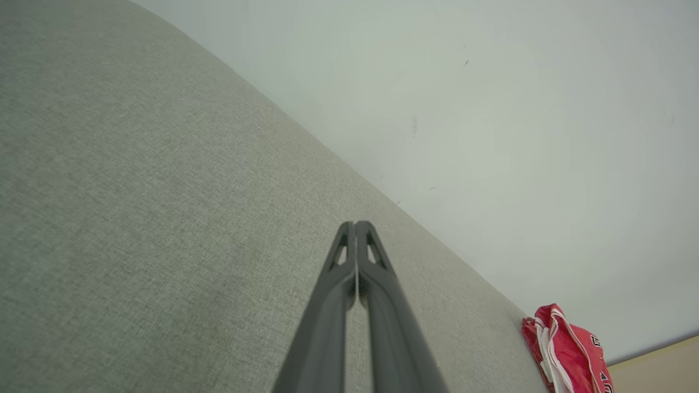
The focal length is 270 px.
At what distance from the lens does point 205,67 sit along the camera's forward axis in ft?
1.009

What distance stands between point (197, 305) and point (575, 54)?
0.769 m

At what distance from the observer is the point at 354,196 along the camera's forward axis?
1.115 ft

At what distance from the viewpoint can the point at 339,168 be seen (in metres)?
0.372

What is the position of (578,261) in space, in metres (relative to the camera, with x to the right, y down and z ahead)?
(0.719, 0.168, 0.810)

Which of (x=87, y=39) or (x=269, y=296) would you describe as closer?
(x=269, y=296)

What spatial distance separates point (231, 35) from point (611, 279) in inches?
51.21

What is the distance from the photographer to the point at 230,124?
0.857 ft

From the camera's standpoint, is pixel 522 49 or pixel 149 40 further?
pixel 522 49

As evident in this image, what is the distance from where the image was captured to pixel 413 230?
0.411 metres

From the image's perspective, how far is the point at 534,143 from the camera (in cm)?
63.0

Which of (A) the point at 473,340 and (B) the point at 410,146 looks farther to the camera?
(B) the point at 410,146

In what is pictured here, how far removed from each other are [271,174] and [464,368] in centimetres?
27.3

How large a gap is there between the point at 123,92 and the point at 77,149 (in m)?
0.076

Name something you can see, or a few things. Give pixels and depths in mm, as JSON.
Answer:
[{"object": "garment", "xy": [568, 349], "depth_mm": 413}]

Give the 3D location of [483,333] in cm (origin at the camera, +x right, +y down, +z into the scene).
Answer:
(17.4, 16.3, 34.1)

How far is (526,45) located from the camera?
52.6cm

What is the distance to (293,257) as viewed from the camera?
0.674 feet
